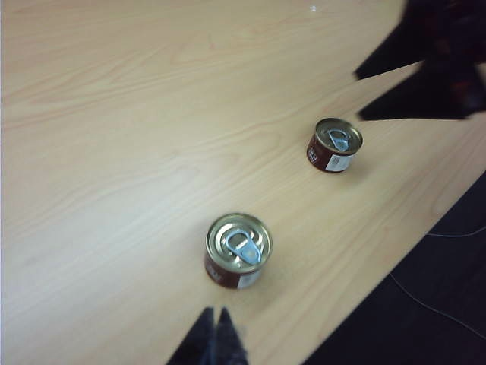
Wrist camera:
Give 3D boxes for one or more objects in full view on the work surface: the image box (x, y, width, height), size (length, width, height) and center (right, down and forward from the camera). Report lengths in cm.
1. small tin can: [205, 213, 67, 76], [5.5, 5.3, 3.6], [-0.6, 6.2, 30.0] cm

